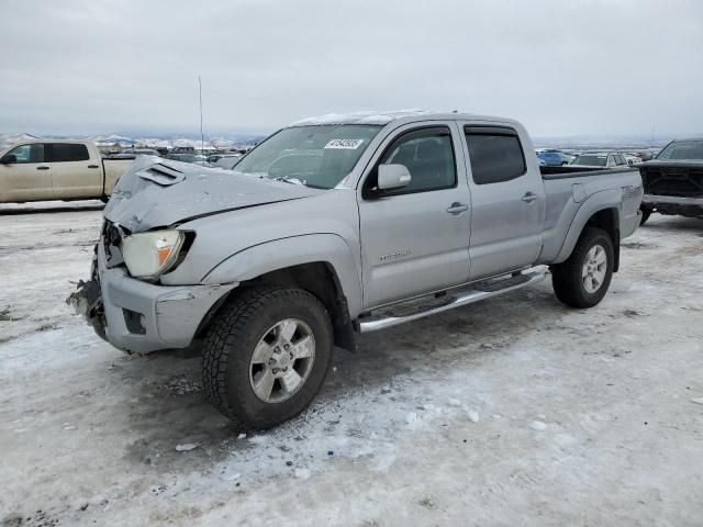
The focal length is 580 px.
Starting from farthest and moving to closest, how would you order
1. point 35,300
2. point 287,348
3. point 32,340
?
point 35,300 → point 32,340 → point 287,348

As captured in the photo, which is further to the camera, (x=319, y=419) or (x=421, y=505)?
(x=319, y=419)

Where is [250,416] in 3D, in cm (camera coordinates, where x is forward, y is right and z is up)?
(314, -55, -84)

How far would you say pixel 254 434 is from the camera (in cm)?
326

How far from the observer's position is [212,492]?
2.71 metres

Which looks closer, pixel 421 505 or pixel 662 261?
pixel 421 505

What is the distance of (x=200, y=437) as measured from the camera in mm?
3219

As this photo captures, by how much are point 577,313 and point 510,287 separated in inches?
48.0

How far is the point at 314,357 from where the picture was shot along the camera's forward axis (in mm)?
3396

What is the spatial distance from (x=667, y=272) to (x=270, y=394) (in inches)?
235

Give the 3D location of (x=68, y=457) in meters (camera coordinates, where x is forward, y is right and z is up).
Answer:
(2.99, -1.47, -1.01)

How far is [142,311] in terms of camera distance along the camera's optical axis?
2.98m

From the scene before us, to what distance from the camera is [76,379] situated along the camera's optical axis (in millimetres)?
3947

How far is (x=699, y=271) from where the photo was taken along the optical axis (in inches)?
287

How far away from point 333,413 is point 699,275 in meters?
5.74

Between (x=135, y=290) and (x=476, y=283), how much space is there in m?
2.66

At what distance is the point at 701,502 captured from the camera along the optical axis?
2617 mm

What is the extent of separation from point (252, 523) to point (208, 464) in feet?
1.84

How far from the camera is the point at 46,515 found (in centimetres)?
254

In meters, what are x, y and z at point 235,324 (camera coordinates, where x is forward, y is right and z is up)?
(3.05, -0.61, -0.32)

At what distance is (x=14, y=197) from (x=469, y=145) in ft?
39.7

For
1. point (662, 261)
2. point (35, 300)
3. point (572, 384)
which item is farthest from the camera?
point (662, 261)

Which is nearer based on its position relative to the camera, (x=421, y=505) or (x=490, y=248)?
(x=421, y=505)
